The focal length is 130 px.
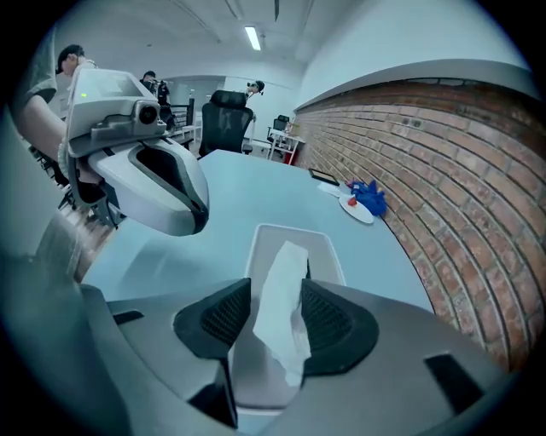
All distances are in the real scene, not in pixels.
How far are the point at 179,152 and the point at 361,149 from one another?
92.2 centimetres

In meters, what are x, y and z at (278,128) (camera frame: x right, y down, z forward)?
(0.111, -2.478, 3.175)

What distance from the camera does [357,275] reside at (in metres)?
0.226

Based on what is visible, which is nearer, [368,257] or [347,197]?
[368,257]

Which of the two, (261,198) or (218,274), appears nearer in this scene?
(218,274)

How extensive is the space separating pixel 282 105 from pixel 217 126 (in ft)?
10.710

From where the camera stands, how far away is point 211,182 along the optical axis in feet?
1.137

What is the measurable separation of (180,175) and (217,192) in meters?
0.251

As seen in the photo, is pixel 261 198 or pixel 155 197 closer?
pixel 155 197

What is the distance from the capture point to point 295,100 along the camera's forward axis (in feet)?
9.938

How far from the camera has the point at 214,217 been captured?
25.3cm

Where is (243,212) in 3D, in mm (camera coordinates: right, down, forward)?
(-71, -10, 288)

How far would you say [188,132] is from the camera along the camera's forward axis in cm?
303.0

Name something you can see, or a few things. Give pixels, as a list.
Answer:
- tissue (286, 255)
- box (328, 251)

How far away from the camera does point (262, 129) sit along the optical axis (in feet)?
11.432

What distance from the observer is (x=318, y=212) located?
0.367m

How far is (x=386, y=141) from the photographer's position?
18.69 inches

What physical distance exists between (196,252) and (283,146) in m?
2.321
